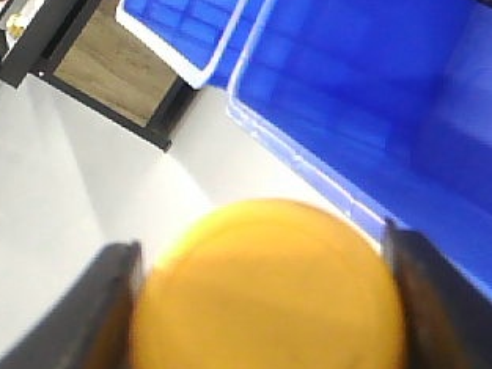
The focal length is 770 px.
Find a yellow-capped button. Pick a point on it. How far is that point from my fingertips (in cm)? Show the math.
Where the fingertips would meet: pixel (268, 294), depth ≈ 11.7 cm
Yellow-capped button: pixel (269, 352), depth ≈ 10.1 cm
Ahead = object depth − fingertip depth = 10.1 − 11.7 = -1.6 cm
Right of the fingertips ≈ 0.0 cm
Down from the fingertips ≈ 0.3 cm
Total distance = √(ahead² + right² + down²) = √((-1.6)² + 0.0² + 0.3²) = 1.6 cm
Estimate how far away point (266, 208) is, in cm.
11.2
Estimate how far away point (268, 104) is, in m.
0.562
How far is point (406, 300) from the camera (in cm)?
9.9
